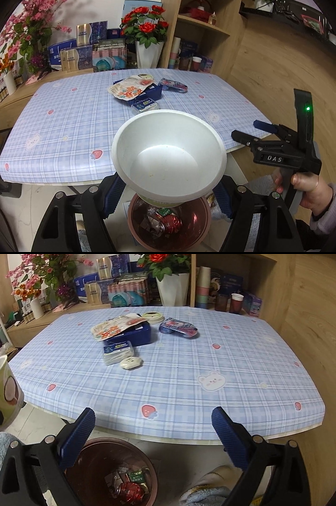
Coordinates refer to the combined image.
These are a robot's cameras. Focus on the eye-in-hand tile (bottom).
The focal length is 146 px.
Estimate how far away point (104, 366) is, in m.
0.353
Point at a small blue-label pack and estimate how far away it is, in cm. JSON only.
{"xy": [118, 352], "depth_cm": 34.9}
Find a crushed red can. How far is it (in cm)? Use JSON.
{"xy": [130, 491], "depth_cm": 39.4}
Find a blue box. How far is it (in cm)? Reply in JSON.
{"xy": [138, 338], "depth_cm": 39.7}
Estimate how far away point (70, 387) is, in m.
0.302
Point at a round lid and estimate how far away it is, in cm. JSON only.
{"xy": [152, 316], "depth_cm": 52.5}
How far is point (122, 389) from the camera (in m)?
0.296
